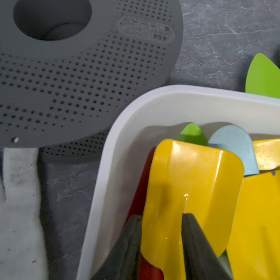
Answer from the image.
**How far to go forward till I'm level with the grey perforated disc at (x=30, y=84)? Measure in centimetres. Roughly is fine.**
about 4 centimetres

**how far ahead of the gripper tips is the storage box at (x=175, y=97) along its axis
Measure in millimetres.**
about 42 millimetres

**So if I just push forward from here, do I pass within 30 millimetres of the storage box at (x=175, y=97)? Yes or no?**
no

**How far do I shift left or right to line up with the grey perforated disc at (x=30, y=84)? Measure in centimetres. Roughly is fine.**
8 centimetres left

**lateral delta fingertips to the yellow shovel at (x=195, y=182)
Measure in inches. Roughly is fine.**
1 inch right

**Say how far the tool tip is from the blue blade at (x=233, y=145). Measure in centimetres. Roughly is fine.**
about 8 centimetres

